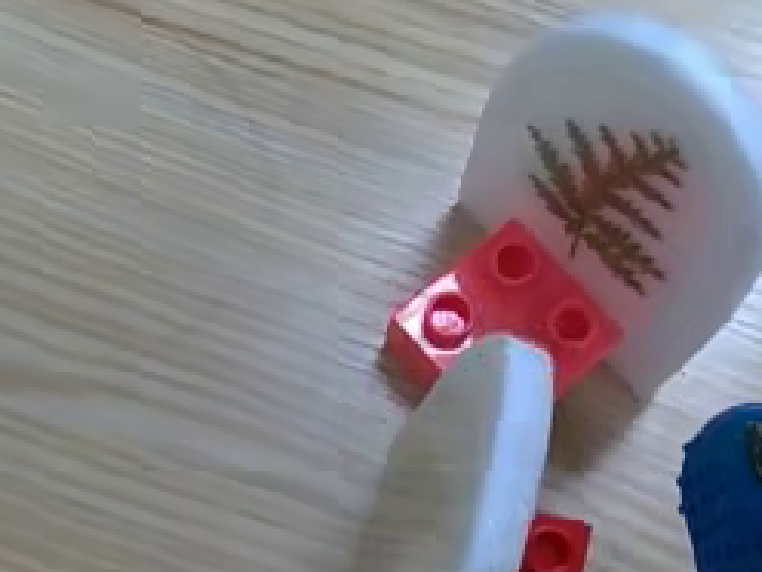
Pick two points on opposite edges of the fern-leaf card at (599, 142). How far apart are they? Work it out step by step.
Real size ≈ 5.4 cm
Opposite edges: (521, 57), (742, 297)
Size in pixels = √((742 − 521)² + (297 − 57)²) = 326 px
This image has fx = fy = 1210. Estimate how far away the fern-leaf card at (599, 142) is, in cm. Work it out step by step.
Distance from the camera = focal length × real size / size in pixels = 1210 × 5.4 / 326 = 20.0 cm
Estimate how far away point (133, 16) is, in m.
0.266
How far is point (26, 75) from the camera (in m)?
0.261
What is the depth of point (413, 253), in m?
0.256
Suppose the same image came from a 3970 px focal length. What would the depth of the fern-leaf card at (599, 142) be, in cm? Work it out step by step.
Distance from the camera = focal length × real size / size in pixels = 3970 × 5.4 / 326 = 65.8 cm
